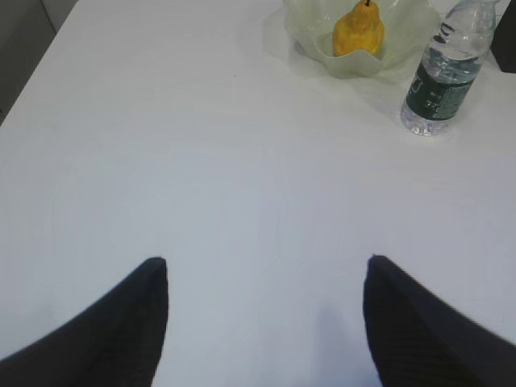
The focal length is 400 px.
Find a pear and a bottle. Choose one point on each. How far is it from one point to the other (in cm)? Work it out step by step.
Pear: at (359, 30), depth ≈ 51.5 cm
Bottle: at (455, 52), depth ≈ 39.8 cm
Gap across the image ≈ 9.4 cm
Depth gap = 51.5 - 39.8 = 11.7 cm
Straight-line distance = sqrt(gap across the image^2 + depth gap^2) = sqrt(9.4^2 + 11.7^2) = 15.0 cm
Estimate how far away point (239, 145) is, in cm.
46.4
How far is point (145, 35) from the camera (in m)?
0.596
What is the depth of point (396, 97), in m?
0.521
